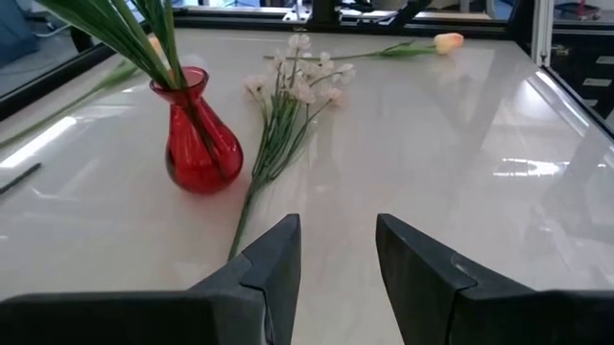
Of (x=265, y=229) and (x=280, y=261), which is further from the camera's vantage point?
(x=265, y=229)

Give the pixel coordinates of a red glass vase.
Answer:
(197, 144)

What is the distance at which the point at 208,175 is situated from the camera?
0.261m

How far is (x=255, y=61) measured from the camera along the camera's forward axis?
0.518 m

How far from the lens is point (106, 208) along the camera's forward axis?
27.6 cm

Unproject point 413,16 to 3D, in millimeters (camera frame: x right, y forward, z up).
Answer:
(199, 596, 307)

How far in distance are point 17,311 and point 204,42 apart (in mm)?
645

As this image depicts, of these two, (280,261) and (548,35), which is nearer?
(280,261)

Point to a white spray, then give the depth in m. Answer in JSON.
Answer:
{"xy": [293, 91], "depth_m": 0.371}

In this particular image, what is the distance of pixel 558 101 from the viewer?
1.349ft

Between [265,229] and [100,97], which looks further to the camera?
[100,97]

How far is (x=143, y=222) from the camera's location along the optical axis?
0.263 meters

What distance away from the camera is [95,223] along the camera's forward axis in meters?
0.262

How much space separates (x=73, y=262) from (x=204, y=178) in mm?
115

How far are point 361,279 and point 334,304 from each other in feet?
0.090

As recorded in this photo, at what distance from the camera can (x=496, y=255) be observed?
0.778ft

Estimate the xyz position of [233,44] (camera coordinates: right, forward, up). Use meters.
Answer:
(-0.144, 0.584, 0.248)

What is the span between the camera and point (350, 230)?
0.838ft

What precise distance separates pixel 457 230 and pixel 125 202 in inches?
11.47
